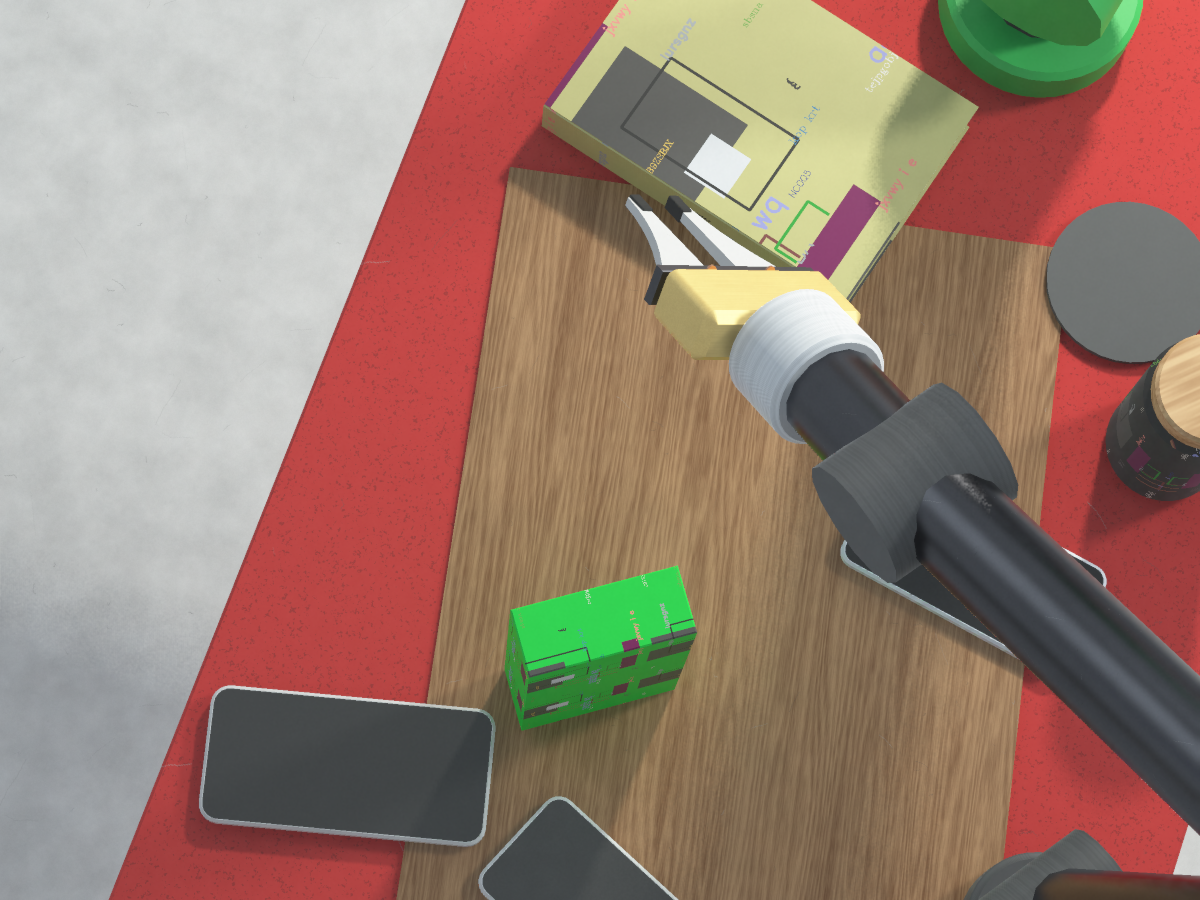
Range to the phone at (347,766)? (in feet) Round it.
6 ft

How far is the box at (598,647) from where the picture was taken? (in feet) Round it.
5 ft

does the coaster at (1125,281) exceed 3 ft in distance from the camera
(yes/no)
Yes

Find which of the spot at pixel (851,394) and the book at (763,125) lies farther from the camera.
The book at (763,125)

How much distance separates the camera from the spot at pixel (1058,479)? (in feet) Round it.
6 ft

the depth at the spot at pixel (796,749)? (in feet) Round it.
6 ft

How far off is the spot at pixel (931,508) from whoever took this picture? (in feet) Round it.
4 ft

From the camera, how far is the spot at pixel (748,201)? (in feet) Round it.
6 ft

